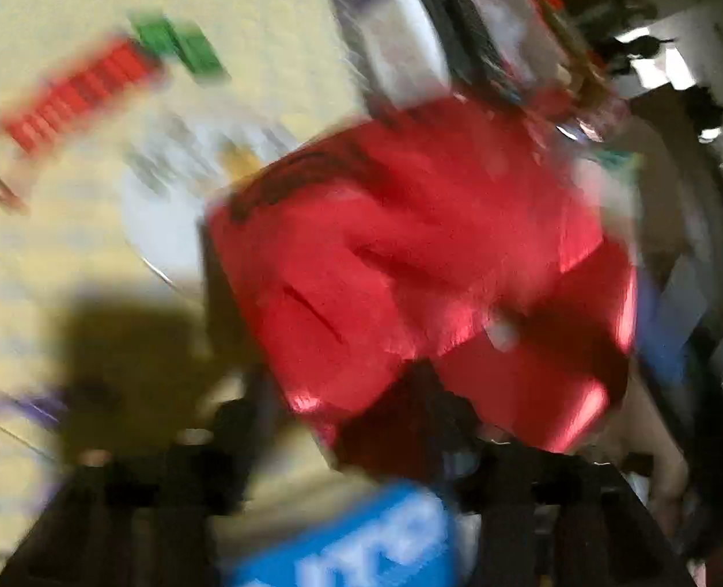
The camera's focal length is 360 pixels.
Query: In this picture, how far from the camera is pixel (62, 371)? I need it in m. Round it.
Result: about 0.13 m
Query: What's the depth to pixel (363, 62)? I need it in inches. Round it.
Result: about 12 in
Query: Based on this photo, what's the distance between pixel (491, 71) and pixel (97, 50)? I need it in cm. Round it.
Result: about 31 cm
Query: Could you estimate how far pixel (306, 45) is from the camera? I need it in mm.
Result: about 277 mm
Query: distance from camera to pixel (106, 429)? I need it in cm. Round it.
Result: about 13 cm
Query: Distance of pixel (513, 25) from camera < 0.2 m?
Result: no
